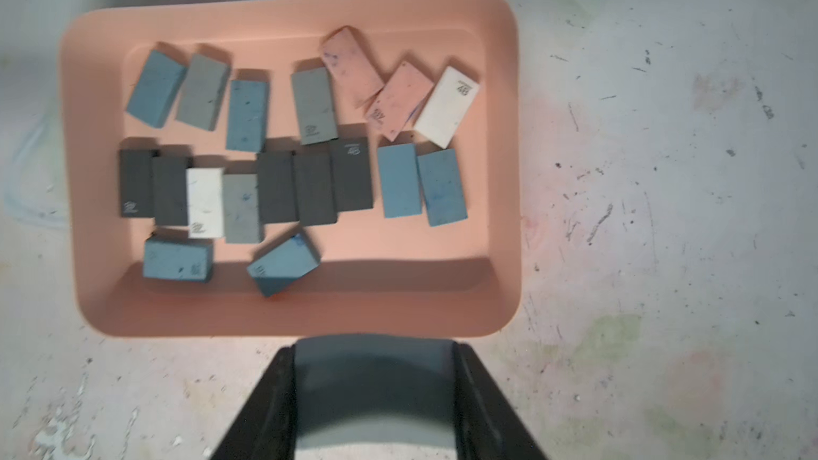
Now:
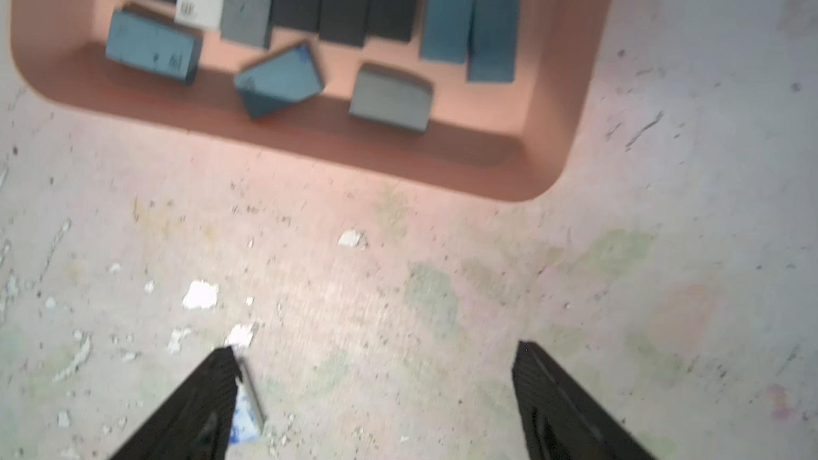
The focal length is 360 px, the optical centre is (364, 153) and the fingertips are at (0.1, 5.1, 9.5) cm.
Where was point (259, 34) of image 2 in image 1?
[254, 233]
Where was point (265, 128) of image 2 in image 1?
[277, 302]
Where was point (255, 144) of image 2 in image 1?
[270, 318]
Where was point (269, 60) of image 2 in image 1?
[273, 248]
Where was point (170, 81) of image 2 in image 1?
[194, 284]
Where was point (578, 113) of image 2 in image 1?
[519, 229]
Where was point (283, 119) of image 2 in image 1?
[292, 291]
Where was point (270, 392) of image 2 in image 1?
out of view
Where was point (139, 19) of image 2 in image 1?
[164, 243]
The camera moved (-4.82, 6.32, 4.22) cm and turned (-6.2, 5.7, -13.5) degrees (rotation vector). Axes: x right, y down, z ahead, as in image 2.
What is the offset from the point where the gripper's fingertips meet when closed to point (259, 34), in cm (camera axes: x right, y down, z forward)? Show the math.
Same point in image 1: (254, 233)
Lens distortion: small, but non-square pixels can throw off triangulation
Depth by eye: about 19.7 cm
Right of the camera: about -5.8 cm
Down from the camera: about -6.0 cm
From the fingertips = (right, down, depth) - fingertips = (-5.8, -6.0, 19.7) - (0.1, 5.1, 9.5) = (-5.9, -11.1, 10.2) cm
Between the fingers? no
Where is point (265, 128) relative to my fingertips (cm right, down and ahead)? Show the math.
Same point in image 1: (277, 302)
Lens distortion: small, but non-square pixels can throw off triangulation
Depth by eye: about 20.4 cm
Right of the camera = (x - centre x) * depth / focal length = (265 - 364) * 20.4 / 360 = -5.6 cm
Down from the camera = (y - centre y) * depth / focal length = (128 - 153) * 20.4 / 360 = -1.4 cm
From the fingertips = (right, down, depth) - fingertips = (-5.6, -1.4, 20.4) - (0.1, 5.1, 9.5) = (-5.7, -6.5, 10.9) cm
Between the fingers? no
